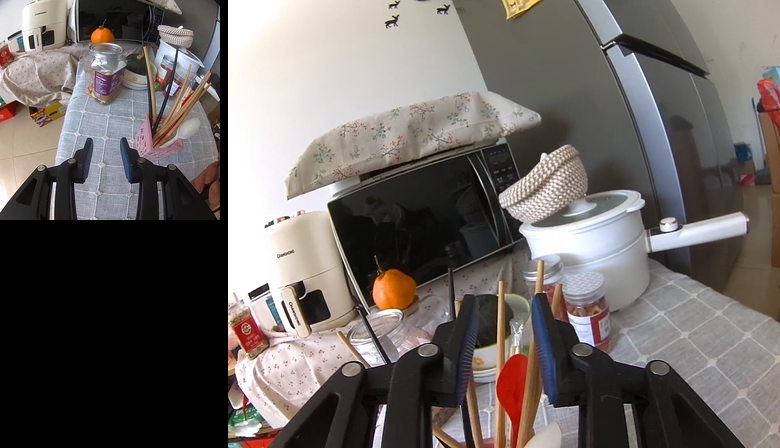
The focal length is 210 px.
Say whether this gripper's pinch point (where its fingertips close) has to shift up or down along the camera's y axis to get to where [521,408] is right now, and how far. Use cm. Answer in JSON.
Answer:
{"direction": "down", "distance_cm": 7.4}

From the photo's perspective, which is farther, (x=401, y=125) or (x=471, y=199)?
(x=471, y=199)

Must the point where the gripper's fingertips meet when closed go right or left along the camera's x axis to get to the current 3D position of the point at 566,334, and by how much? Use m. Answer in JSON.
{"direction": "right", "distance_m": 0.022}

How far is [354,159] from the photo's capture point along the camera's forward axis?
1.412 ft

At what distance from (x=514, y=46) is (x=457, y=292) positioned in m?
0.78

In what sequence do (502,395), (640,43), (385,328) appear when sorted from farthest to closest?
(640,43)
(385,328)
(502,395)

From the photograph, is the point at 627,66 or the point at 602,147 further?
the point at 602,147

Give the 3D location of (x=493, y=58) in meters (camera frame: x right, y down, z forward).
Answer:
(-0.044, -0.658, 0.797)

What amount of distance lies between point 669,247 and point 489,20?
0.95m

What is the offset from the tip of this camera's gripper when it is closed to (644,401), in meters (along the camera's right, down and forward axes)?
(0.043, 0.017, -0.071)

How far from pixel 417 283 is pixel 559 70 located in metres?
0.66

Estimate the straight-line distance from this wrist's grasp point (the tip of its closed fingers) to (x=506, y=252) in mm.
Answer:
540

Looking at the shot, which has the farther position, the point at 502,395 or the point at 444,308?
the point at 444,308

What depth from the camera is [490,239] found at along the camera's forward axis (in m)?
0.61

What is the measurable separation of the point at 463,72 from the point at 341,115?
0.52m

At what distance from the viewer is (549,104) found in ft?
2.24

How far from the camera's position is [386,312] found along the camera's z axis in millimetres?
308

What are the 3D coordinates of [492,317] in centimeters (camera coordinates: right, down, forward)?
(-1.9, 12.7, 36.1)

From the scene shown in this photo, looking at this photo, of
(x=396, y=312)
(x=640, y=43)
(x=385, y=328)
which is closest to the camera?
(x=385, y=328)

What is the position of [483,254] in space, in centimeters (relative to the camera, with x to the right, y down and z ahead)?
(-5.1, 5.4, 60.4)

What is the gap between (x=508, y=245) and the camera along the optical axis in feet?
2.07

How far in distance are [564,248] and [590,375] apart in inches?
12.84

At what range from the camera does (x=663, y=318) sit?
33.2cm

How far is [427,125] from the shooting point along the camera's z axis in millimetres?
508

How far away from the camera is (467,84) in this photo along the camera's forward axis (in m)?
0.90

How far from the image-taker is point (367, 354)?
242mm

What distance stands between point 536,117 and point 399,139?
12.83 inches
